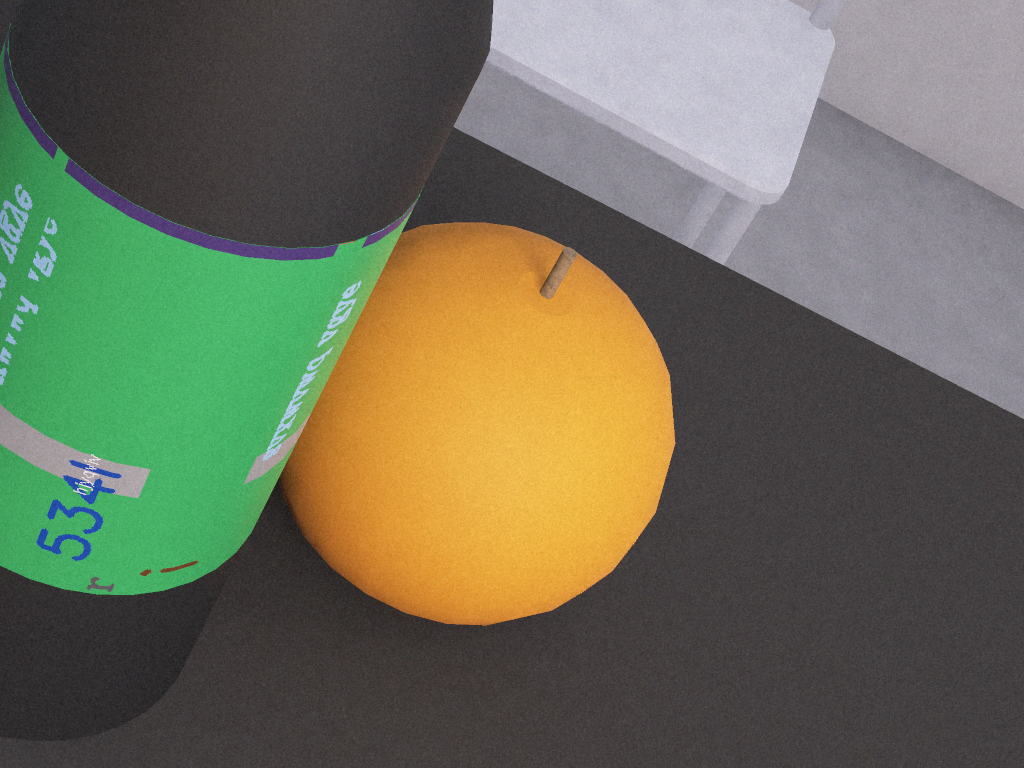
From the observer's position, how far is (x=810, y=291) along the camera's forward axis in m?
3.101

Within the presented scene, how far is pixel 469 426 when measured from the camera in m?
0.355

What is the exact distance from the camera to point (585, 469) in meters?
0.361

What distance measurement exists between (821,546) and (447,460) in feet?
0.433

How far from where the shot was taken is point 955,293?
3.250 meters

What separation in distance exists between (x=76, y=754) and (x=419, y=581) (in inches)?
2.51

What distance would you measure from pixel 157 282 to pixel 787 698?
0.192 metres

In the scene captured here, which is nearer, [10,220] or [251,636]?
[10,220]

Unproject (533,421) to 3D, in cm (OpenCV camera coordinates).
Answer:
(0.4, 0.6, 35.7)

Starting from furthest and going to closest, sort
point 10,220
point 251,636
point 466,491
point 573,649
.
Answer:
point 573,649, point 251,636, point 466,491, point 10,220

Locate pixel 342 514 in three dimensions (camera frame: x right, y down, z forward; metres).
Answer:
(-0.029, 0.022, 0.366)

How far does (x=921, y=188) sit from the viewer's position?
3.418 meters

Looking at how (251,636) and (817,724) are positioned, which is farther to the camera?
(817,724)

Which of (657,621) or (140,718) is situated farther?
(657,621)

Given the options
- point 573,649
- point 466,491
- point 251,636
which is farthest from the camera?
point 573,649

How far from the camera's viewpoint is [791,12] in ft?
8.776

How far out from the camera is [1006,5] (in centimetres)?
330.0

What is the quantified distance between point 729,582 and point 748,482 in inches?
1.24

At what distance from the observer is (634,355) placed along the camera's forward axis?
37.4 cm

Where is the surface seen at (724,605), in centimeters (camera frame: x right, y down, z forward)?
(4.3, 4.5, 43.6)

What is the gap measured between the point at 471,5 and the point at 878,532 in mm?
233

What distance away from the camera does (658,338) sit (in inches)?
19.16
